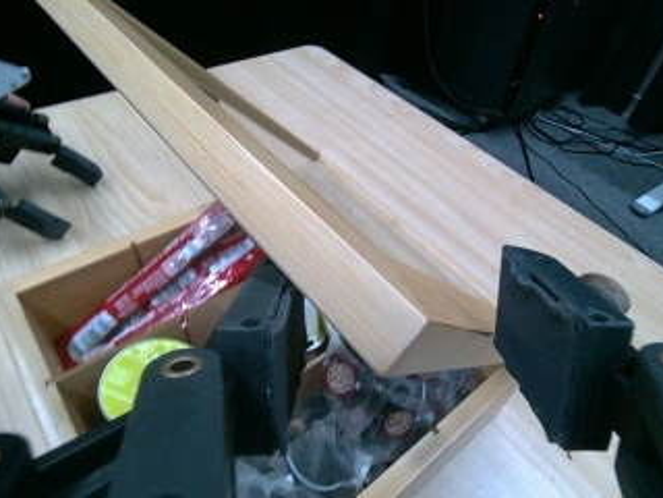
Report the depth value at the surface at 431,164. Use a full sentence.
The z-distance from the camera to the surface at 431,164 is 0.509 m.

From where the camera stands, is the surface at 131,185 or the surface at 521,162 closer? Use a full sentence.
Between the surface at 131,185 and the surface at 521,162, the one closer to the camera is the surface at 131,185.

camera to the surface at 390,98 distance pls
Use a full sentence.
In camera coordinates, the surface at 390,98 has a depth of 0.606 m.

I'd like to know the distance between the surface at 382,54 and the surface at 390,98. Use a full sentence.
The surface at 382,54 and the surface at 390,98 sit about 1.113 m from each other.

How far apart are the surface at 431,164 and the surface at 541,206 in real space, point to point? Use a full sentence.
The distance from the surface at 431,164 to the surface at 541,206 is 0.128 m.

